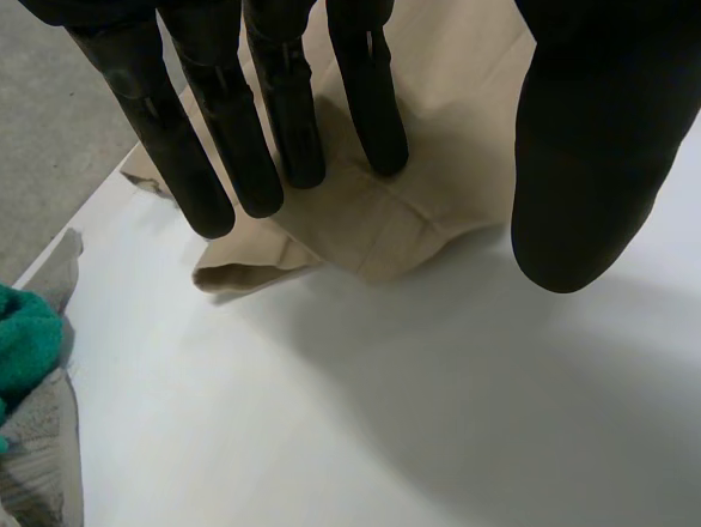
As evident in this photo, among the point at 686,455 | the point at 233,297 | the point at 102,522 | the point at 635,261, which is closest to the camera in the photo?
the point at 686,455

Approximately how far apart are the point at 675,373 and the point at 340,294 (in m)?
0.135

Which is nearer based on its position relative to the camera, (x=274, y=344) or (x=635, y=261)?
(x=635, y=261)

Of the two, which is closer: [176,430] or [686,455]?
[686,455]

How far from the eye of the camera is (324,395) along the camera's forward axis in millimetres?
193

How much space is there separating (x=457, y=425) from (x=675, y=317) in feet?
0.255

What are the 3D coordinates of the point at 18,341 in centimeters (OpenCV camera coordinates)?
(-19.9, 4.7, 28.3)

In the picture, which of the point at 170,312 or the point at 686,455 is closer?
the point at 686,455

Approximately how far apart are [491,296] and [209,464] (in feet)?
0.453

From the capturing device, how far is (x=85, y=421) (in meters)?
0.257

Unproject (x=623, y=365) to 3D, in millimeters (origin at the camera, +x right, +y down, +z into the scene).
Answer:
(86, 32, 145)

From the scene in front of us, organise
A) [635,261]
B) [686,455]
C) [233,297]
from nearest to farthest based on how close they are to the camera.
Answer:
[686,455] < [635,261] < [233,297]

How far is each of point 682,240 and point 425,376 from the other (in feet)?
0.334

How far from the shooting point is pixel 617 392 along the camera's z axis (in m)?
0.141

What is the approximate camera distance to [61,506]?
21.9cm

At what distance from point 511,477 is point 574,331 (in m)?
0.053

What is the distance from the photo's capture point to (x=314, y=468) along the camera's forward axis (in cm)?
17.7

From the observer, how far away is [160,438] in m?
0.224

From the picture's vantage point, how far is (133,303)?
12.32 inches

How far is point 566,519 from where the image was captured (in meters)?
0.129

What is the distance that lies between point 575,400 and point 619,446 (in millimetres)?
17

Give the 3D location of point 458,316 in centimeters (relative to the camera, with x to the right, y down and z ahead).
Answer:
(4.3, 2.1, 18.4)

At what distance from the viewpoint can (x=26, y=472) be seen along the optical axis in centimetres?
23.2
